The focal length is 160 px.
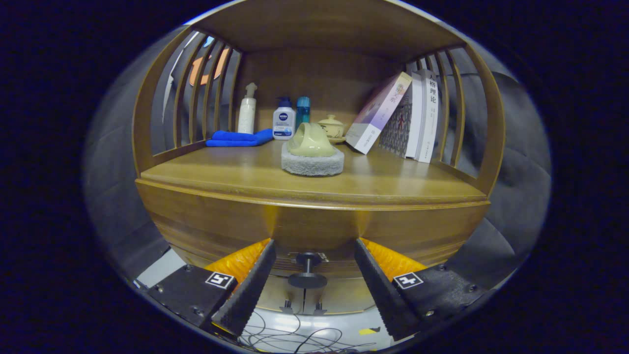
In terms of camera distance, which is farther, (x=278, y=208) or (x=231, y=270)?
(x=278, y=208)

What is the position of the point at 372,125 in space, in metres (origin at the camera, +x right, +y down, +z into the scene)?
(0.105, -0.121, 0.279)

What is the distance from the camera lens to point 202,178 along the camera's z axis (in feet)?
0.43

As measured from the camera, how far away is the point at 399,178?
0.18m

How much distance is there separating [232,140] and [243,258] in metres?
0.30

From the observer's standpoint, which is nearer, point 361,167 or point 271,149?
point 361,167

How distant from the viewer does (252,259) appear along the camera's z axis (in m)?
0.10

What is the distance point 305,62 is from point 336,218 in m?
0.49

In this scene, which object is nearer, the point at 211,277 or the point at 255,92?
the point at 211,277

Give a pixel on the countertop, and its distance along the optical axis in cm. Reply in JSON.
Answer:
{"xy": [255, 174], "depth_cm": 15.3}

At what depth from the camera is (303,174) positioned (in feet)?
0.53

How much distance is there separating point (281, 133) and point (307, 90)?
169mm

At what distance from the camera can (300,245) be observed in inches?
5.35

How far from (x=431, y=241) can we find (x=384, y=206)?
10.3cm

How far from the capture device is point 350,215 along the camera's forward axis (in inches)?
4.85

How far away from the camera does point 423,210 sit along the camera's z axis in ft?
0.41

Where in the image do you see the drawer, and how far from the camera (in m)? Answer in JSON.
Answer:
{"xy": [314, 231], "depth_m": 0.129}

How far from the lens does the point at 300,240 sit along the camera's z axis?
13.3 cm

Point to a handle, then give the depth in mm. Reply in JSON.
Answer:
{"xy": [312, 145], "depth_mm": 160}

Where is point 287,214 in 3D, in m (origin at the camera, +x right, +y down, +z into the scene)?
(-0.025, 0.032, 0.122)
